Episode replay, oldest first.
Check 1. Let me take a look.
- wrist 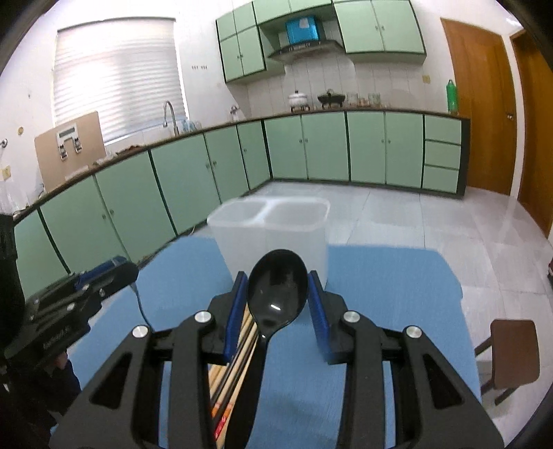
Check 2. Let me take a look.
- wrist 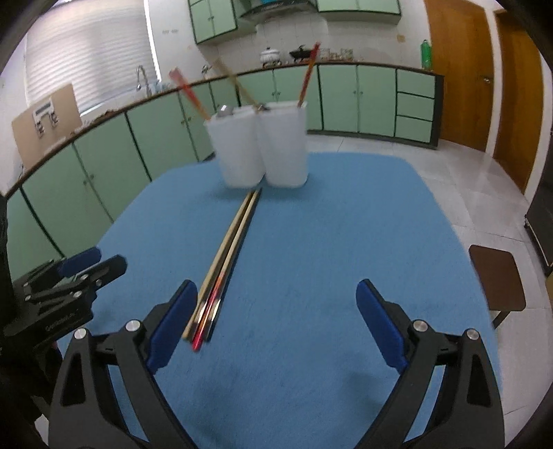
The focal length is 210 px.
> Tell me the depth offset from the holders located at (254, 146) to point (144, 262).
-2.2 in.
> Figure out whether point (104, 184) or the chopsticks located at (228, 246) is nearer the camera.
The chopsticks located at (228, 246).
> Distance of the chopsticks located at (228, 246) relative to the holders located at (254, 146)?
6.0 in.
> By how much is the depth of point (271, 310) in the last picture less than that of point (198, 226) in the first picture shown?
58.8 in.
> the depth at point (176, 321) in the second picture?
3.2 in.
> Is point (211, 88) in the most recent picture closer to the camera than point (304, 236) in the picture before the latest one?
No.
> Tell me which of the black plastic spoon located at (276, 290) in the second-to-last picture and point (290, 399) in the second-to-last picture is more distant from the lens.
Point (290, 399) in the second-to-last picture.
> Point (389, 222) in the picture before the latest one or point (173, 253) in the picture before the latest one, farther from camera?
Point (389, 222) in the picture before the latest one.
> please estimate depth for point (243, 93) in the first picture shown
96.2 in.
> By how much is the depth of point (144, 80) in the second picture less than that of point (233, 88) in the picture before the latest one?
37.3 in.
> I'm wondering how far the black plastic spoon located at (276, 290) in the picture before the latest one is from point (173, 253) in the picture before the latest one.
15.9 in.
